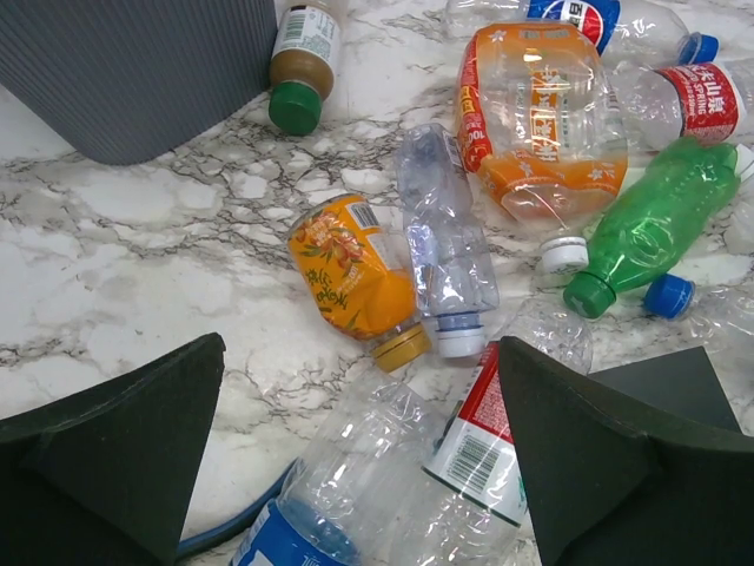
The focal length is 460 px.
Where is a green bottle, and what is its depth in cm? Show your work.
Pixel: (653, 224)
Edge pixels: (623, 195), (685, 251)
Size in pixels = √((685 - 623)² + (251 - 195)²) = 84 px
True size ≈ 5.7 cm
Depth = focal length · true size / size in pixels = 460 · 5.7 / 84 = 31.2 cm
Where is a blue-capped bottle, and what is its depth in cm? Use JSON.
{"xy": [642, 32], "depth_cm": 37.9}
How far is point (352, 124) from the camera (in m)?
0.39
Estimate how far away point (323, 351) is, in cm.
33.2
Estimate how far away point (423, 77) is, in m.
0.41
